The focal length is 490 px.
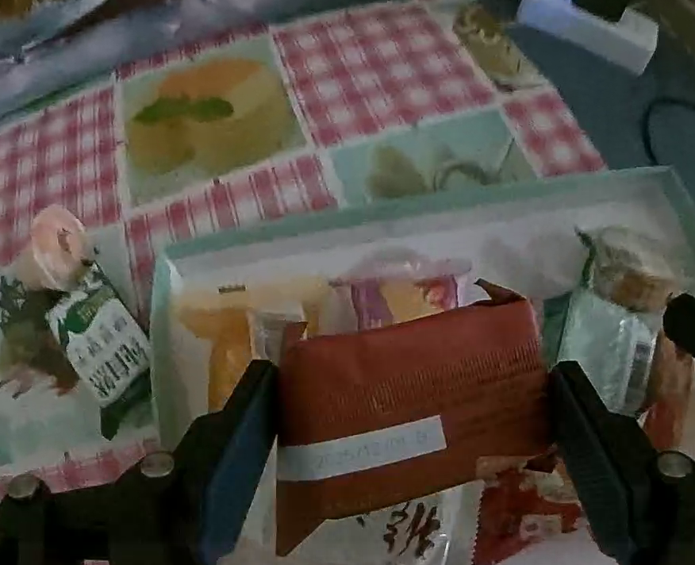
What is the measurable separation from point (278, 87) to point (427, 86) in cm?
9.9

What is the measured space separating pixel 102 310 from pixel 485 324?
0.611 ft

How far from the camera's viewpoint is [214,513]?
7.3 cm

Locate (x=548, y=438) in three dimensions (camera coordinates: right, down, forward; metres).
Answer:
(0.047, 0.039, 0.106)

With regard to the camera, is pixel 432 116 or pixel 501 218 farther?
pixel 432 116

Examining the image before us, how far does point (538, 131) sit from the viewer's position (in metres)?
0.284

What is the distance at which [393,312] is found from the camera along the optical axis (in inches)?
7.86

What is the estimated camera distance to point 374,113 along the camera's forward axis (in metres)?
0.290

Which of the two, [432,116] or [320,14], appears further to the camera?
[320,14]

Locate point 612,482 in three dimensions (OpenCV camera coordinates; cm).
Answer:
(4.3, 3.5, 6.9)

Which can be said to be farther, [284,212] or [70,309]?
[284,212]

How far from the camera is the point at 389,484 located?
10.3 centimetres

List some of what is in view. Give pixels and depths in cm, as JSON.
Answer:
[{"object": "shallow pale-green cardboard box", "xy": [426, 220], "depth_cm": 24.5}, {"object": "pale pink round sweet", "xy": [58, 245], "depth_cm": 22.9}, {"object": "orange-yellow packet", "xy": [223, 333], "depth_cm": 19.1}, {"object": "white date strip", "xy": [368, 450], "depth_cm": 10.4}, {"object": "checked pink-and-green tablecloth", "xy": [40, 167], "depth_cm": 28.3}, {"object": "small green-and-white drink carton", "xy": [103, 348], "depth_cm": 21.1}]

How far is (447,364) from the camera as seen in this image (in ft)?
0.362

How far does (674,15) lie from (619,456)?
1.719 feet

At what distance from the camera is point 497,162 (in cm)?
27.6

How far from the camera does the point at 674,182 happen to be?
0.235 meters

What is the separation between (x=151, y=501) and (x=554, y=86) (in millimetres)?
340
